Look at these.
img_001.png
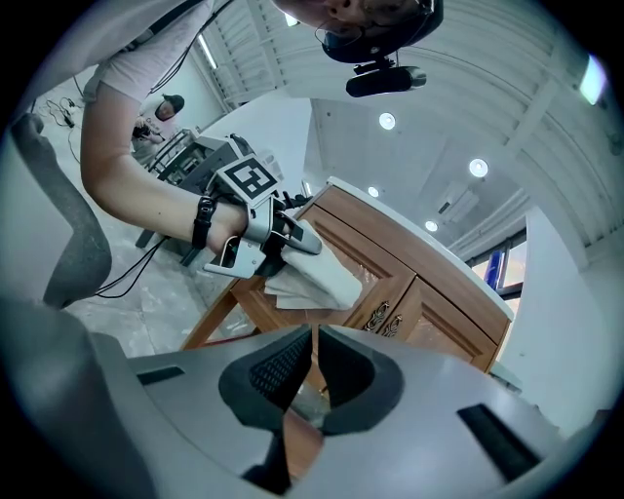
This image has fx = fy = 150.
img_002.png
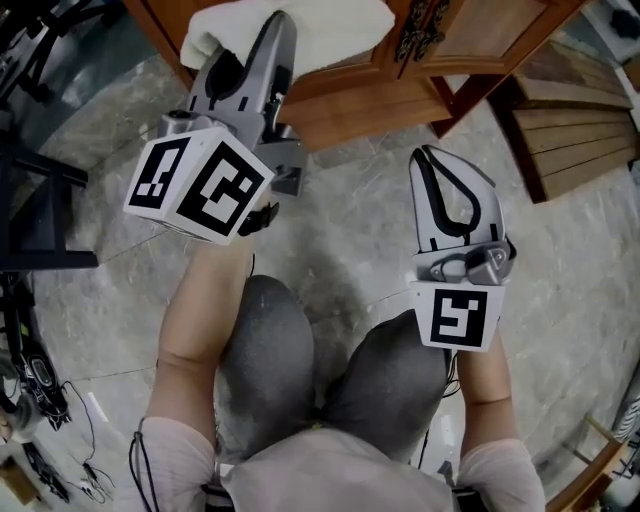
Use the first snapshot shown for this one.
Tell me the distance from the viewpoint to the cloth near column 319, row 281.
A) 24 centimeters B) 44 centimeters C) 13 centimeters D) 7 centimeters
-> A) 24 centimeters
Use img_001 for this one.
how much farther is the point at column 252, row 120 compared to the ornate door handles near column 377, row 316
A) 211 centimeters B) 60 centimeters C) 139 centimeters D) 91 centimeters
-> A) 211 centimeters
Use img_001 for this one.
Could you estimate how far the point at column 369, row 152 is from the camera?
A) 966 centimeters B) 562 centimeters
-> B) 562 centimeters
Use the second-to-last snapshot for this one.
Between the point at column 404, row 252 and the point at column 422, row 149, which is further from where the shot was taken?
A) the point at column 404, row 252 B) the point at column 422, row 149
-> B) the point at column 422, row 149
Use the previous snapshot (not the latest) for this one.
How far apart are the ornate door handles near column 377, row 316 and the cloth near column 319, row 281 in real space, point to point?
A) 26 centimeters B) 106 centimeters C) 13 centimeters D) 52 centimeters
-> C) 13 centimeters
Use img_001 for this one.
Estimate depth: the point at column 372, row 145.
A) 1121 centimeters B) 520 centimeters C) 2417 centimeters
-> B) 520 centimeters
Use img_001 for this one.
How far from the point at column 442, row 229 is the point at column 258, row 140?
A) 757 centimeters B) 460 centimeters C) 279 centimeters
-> A) 757 centimeters
